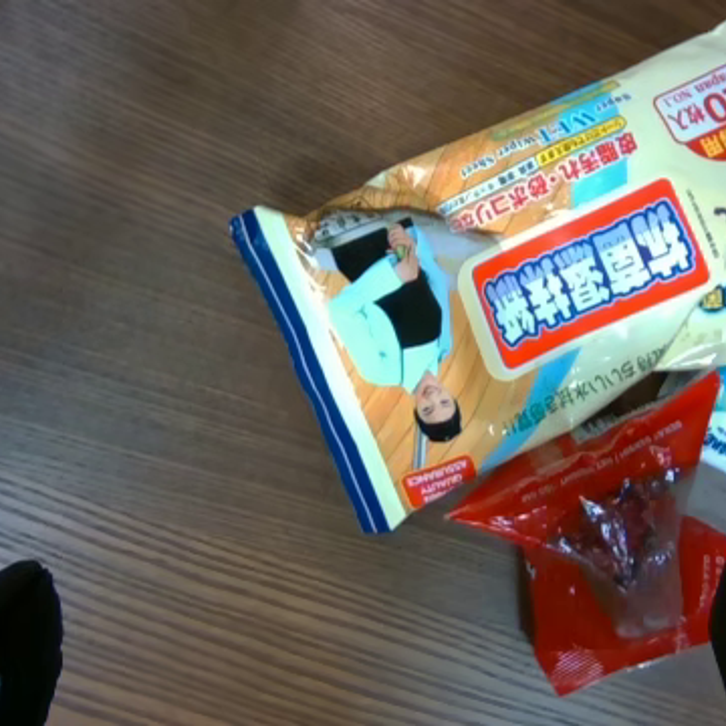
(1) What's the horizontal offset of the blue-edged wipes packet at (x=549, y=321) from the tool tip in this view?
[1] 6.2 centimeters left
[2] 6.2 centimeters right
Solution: [2]
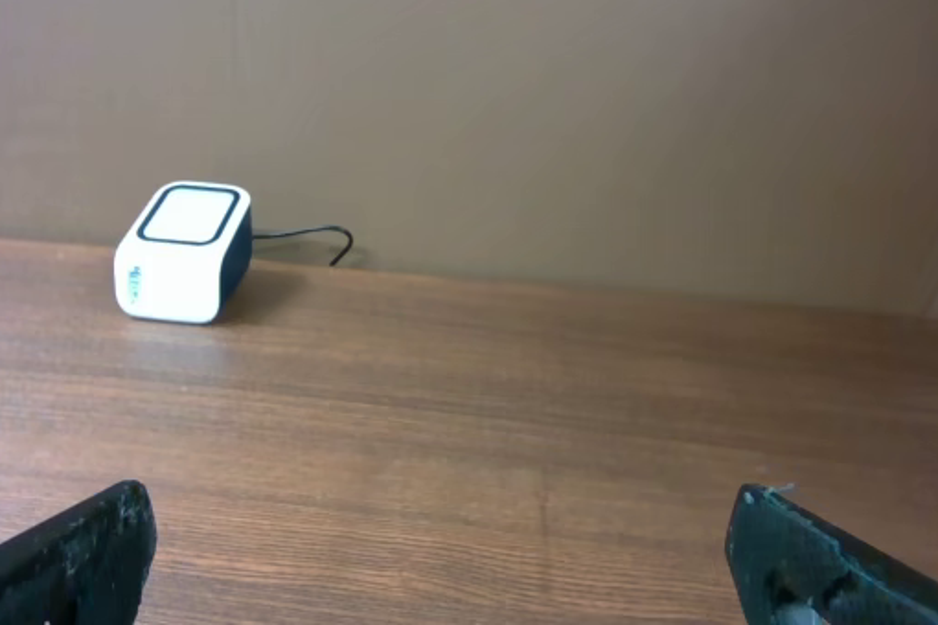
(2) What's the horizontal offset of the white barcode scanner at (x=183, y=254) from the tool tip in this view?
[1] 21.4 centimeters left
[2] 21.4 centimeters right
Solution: [1]
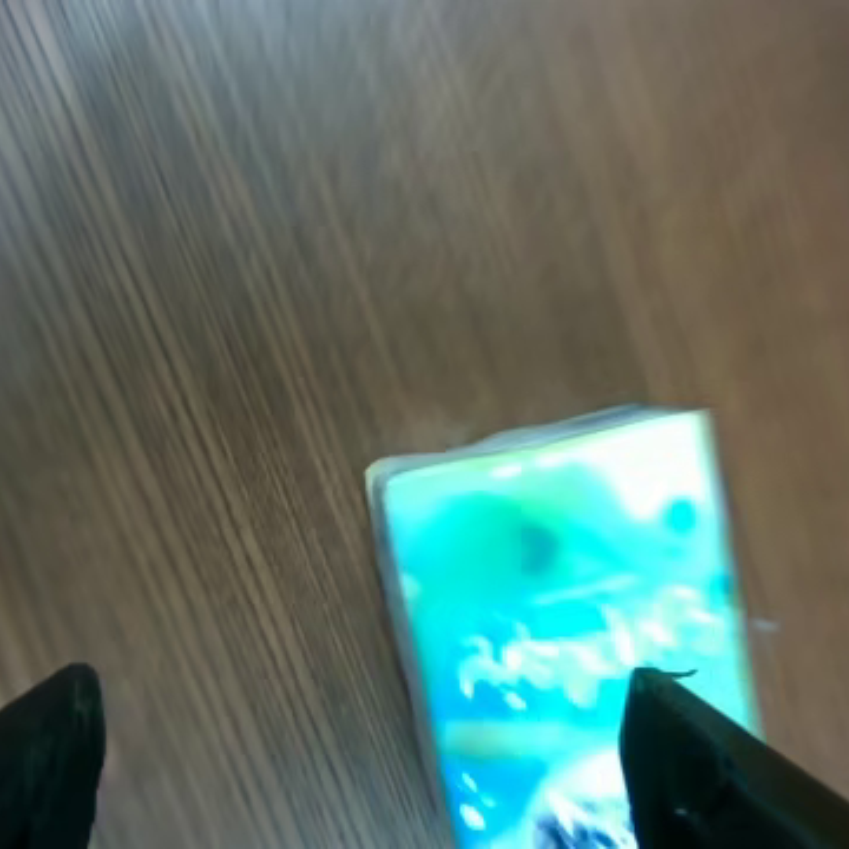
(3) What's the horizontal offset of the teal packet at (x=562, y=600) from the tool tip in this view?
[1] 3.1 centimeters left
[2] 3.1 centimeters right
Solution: [2]
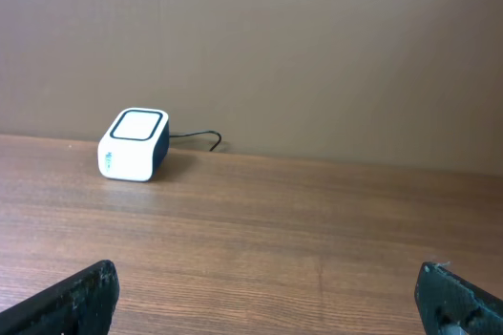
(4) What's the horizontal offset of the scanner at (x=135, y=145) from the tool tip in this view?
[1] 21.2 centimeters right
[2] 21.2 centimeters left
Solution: [2]
